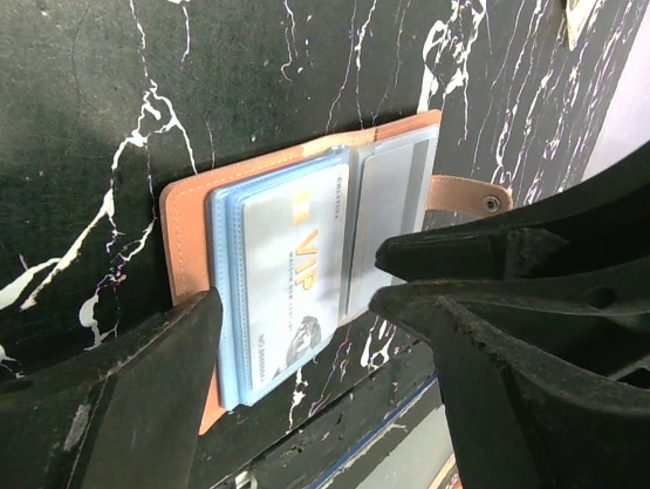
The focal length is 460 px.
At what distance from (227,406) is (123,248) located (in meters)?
0.082

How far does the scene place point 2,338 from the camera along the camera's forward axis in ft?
0.375

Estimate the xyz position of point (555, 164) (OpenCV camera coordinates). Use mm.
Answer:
(254, -88, 500)

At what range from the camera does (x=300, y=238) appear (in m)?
0.173

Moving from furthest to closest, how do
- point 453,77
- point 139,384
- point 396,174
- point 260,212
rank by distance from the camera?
1. point 453,77
2. point 396,174
3. point 260,212
4. point 139,384

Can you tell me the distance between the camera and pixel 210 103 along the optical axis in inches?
5.33

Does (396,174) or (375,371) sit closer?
(396,174)

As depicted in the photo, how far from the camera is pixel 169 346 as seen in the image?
0.103 meters

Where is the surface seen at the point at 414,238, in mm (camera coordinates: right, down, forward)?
(38, -3, 198)

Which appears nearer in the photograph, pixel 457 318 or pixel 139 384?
pixel 139 384

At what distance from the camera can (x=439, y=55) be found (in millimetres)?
225

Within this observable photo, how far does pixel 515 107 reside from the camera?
335 mm

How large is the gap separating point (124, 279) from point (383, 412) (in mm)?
281

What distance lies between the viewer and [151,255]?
0.139 metres

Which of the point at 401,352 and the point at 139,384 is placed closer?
the point at 139,384

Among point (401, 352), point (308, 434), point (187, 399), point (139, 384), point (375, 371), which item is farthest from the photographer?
point (401, 352)

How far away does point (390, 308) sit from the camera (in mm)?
180

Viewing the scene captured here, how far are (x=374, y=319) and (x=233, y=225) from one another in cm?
15.9

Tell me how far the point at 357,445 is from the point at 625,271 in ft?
0.838

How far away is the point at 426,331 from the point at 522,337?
0.119ft

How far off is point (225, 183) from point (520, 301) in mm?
108

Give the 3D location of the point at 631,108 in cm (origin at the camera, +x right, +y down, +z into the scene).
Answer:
(42.9, -19.0, 62.9)

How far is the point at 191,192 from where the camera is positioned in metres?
0.134
